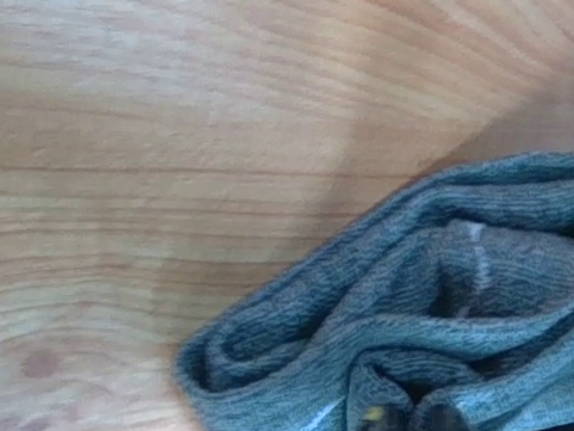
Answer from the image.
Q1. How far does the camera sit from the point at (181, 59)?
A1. The depth is 0.125 m.

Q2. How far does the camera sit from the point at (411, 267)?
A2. The depth is 0.153 m.

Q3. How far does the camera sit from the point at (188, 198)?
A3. The depth is 0.136 m.

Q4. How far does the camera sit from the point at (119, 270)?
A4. The depth is 0.135 m.

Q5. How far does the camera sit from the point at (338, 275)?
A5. The depth is 0.152 m.

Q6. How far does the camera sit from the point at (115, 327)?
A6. The depth is 0.140 m.

